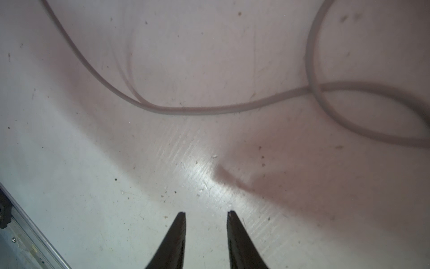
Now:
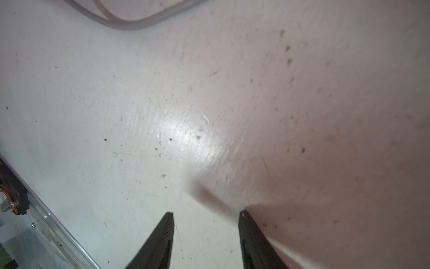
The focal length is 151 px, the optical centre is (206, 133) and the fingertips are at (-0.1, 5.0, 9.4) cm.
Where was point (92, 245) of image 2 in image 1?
[81, 265]
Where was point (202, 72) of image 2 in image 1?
[205, 154]
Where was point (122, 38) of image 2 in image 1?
[145, 113]
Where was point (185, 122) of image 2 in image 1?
[188, 182]
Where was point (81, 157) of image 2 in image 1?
[87, 187]
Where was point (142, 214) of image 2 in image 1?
[141, 244]
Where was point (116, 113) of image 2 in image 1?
[130, 162]
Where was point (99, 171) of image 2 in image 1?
[104, 202]
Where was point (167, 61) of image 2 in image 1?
[180, 139]
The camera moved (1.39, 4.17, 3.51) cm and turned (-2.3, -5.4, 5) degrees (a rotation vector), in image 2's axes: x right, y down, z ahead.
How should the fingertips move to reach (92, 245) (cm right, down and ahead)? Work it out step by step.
Match in image 1: (81, 265)
Lens distortion: small
Corrected for the turn = (81, 265) rotated by (2.3, 5.4, -5) degrees = (117, 255)
Shift in x = 117 - 92 = 25 px
Pixels from centre = 117 - 206 = -89 px
Depth = (focal length × move right - pixels from centre × move ahead) / shift = (151 × 1.39 - (-89) × 3.51) / 25 = (209.89 - (-312.39)) / 25 = 522.28 / 25 = 20.9 cm
Right of the camera ≈ -15.9 cm
Down from the camera ≈ 14.5 cm
From the fingertips = (right, down, depth) - fingertips = (-15.9, 14.5, 20.9) - (-0.1, 5.0, 9.4) = (-15.8, 9.5, 11.5) cm
Is that point where the fingertips would close? no
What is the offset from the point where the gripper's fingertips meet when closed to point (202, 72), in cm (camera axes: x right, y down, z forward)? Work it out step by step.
Match in image 1: (205, 154)
Lens distortion: small
Corrected for the turn = (205, 154) rotated by (2.3, 5.4, -5) degrees = (221, 147)
Shift in y = 147 - 72 = 75 px
Pixels from centre = 147 - 133 = 14 px
Depth = (focal length × move down - pixels from centre × move ahead) / shift = (151 × 4.17 - 14 × 3.51) / 75 = (629.67 - 49.14) / 75 = 580.53 / 75 = 7.7 cm
Right of the camera = (x - centre x) × depth / focal length = (202 - 206) × 7.7 / 151 = -0.2 cm
Down from the camera = (y - centre y) × depth / focal length = (72 - 133) × 7.7 / 151 = -3.1 cm
From the fingertips = (right, down, depth) - fingertips = (-0.2, -3.1, 7.7) - (-0.1, 5.0, 9.4) = (-0.1, -8.1, -1.7) cm
Is that point where the fingertips would close? no
